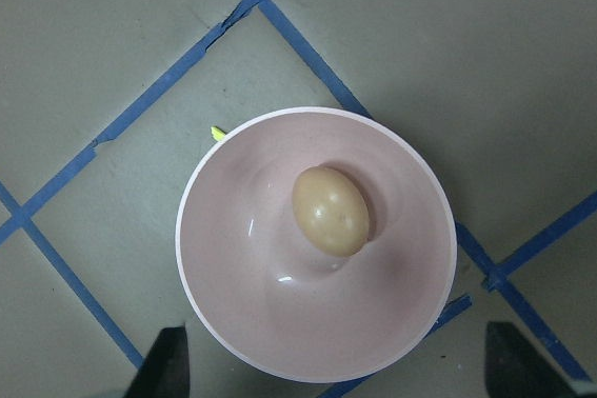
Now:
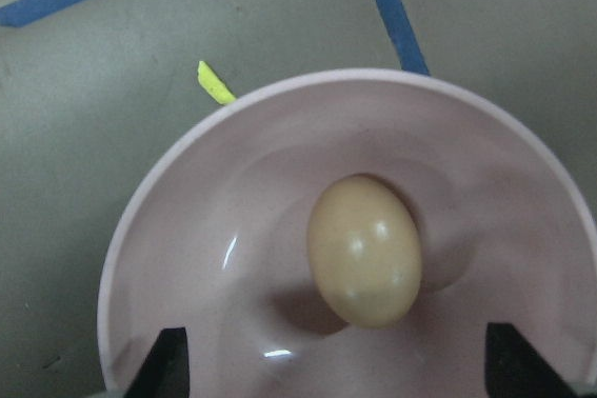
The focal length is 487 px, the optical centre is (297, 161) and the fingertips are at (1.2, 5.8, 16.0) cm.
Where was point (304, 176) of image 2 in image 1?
[285, 174]
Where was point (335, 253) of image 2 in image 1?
[306, 214]
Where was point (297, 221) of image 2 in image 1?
[289, 202]
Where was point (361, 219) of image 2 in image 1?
[320, 192]
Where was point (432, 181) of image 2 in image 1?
[359, 161]
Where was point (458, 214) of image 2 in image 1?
[386, 180]
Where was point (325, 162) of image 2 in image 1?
[294, 163]
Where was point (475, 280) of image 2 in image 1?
[406, 218]
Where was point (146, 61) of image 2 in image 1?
[183, 136]
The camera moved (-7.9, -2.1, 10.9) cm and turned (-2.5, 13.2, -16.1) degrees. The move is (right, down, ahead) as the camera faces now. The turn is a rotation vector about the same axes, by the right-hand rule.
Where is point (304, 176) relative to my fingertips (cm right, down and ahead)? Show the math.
In image 1: (285, 174)
Lens distortion: small
Corrected for the turn = (285, 174) rotated by (2.5, -13.2, 16.1) degrees = (171, 133)
Disparity in x = 171 − 304 = -133 px
Pixels from centre = 171 − 297 = -126 px
Depth = (focal length × move right − pixels from centre × move ahead) ÷ disparity = (487 × (-7.9) − (-126) × 10.9) ÷ (-133) = (-3847.3 − (-1373.4)) ÷ (-133) = -2473.9 ÷ (-133) = 18.6 cm
Right of the camera = (x − centre x) × depth ÷ focal length = (304 − 297) × 18.6 ÷ 487 = 0.3 cm
Down from the camera = (y − centre y) × depth ÷ focal length = (176 − 161) × 18.6 ÷ 487 = 0.6 cm
Offset = (right, down, depth) − fingertips = (0.3, 0.6, 18.6) − (1.2, 5.8, 16.0) = (-0.9, -5.2, 2.6) cm
Between the fingers? no
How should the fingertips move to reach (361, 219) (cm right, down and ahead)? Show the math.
In image 1: (320, 192)
Lens distortion: small
Corrected for the turn = (320, 192) rotated by (2.5, -13.2, 16.1) degrees = (202, 161)
Disparity in x = 202 − 361 = -159 px
Pixels from centre = 202 − 297 = -95 px
Depth = (focal length × move right − pixels from centre × move ahead) ÷ disparity = (487 × (-7.9) − (-95) × 10.9) ÷ (-159) = (-3847.3 − (-1035.5)) ÷ (-159) = -2811.8 ÷ (-159) = 17.7 cm
Right of the camera = (x − centre x) × depth ÷ focal length = (361 − 297) × 17.7 ÷ 487 = 2.3 cm
Down from the camera = (y − centre y) × depth ÷ focal length = (219 − 161) × 17.7 ÷ 487 = 2.1 cm
Offset = (right, down, depth) − fingertips = (2.3, 2.1, 17.7) − (1.2, 5.8, 16.0) = (1.1, -3.7, 1.7) cm
Between the fingers? no
